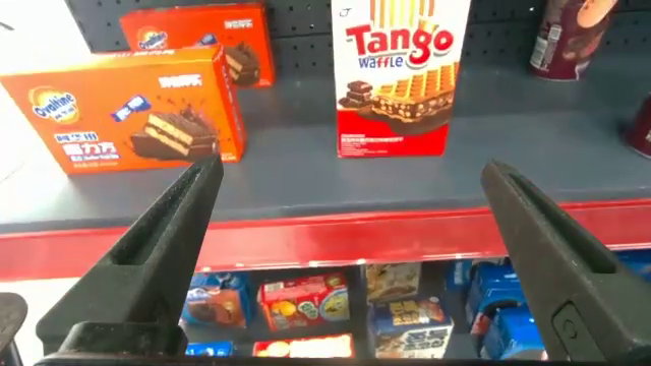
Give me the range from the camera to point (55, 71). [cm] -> Around 26.4 cm.
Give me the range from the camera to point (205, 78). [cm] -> Around 27.5 cm.
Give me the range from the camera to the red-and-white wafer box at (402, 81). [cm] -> Around 26.9 cm.
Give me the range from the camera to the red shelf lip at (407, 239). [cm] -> Around 26.2 cm.
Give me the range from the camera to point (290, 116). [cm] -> Around 39.3 cm.
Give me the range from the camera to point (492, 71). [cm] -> Around 45.8 cm.
